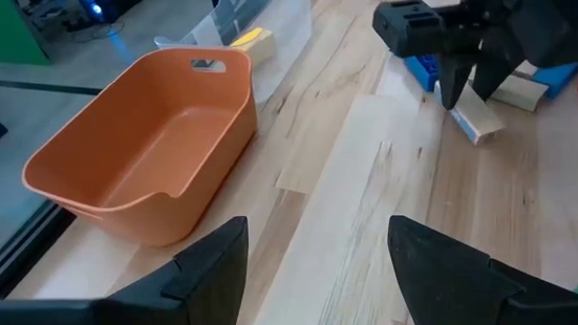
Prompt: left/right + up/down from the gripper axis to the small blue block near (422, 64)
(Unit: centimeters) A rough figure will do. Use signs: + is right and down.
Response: (14, -4)

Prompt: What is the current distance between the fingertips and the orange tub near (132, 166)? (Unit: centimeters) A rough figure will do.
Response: 32

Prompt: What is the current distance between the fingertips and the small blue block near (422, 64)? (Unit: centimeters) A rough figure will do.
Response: 33

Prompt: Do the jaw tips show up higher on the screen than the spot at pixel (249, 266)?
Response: yes

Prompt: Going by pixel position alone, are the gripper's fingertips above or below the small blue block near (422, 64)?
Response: below

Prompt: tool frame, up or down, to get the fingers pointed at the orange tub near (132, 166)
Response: down

